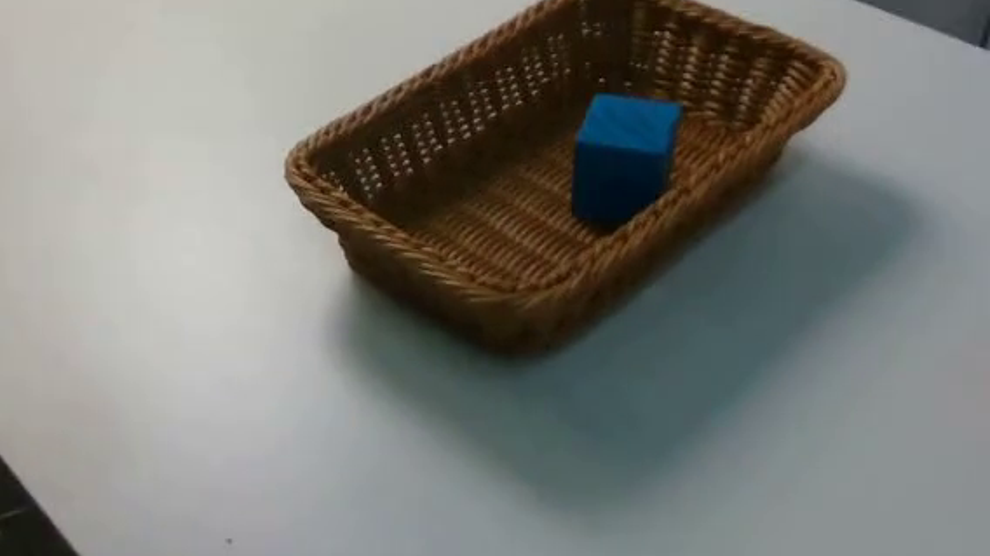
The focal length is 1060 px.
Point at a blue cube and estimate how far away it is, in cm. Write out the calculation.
Location: (624, 154)
Edges: (609, 225), (634, 98)
Apparent size = sqrt((634 - 609)^2 + (225 - 98)^2) = 129 px
Actual size ≈ 7.2 cm
Distance = focal length * actual size / apparent size = 1060 * 7.2 / 129 = 59.2 cm
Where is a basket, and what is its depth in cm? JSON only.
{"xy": [400, 239], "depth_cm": 52.8}
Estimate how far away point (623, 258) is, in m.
0.524
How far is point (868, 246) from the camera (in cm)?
60.9
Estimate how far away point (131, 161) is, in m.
0.703
